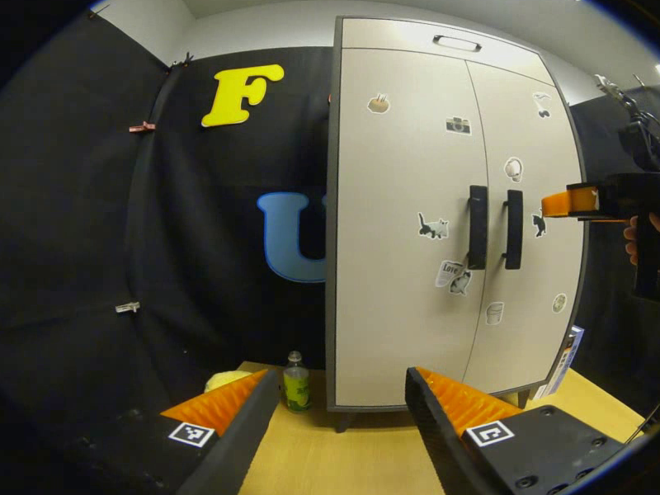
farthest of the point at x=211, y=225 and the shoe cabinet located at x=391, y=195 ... point at x=211, y=225
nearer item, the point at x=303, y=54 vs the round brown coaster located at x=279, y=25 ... Round brown coaster not found
